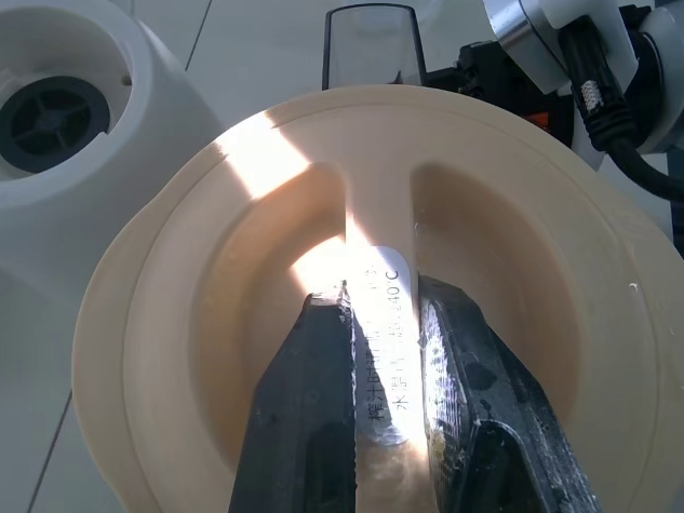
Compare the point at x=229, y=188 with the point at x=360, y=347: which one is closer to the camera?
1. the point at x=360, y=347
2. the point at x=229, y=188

1

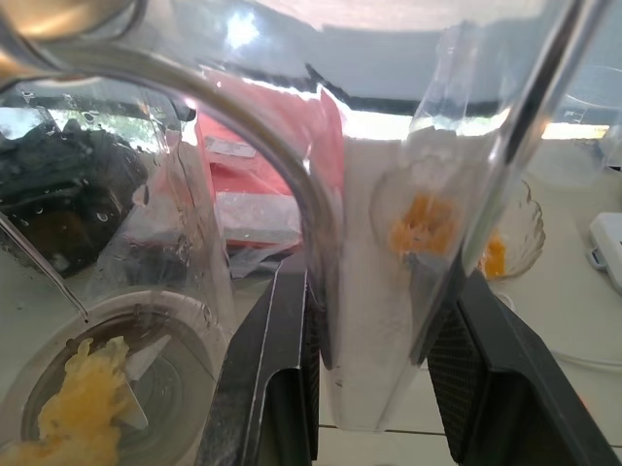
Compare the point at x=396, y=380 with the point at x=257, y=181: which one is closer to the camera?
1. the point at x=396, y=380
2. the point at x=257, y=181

1

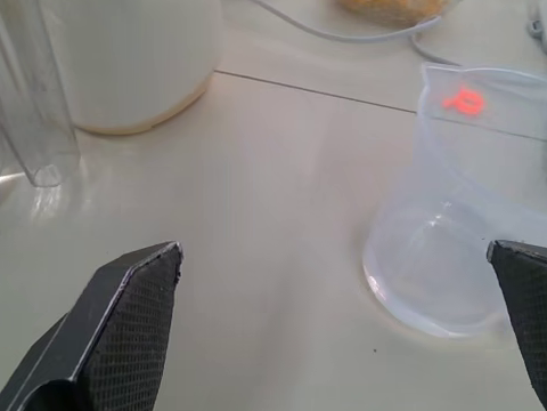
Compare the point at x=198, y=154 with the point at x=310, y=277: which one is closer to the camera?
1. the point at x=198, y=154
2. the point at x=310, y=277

2

